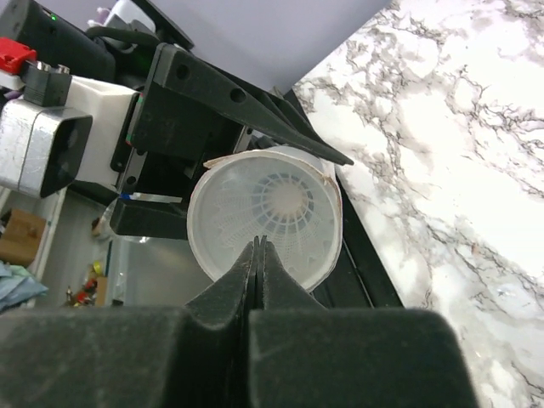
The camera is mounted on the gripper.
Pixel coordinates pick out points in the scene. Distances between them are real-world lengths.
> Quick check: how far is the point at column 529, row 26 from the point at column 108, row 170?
about 501 mm
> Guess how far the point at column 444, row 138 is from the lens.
about 412 mm
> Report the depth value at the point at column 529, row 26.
about 404 mm
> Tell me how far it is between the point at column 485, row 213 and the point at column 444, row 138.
about 115 mm
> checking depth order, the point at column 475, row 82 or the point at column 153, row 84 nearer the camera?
the point at column 153, row 84
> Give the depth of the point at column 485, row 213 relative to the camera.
about 345 mm
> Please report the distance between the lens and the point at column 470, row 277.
about 329 mm
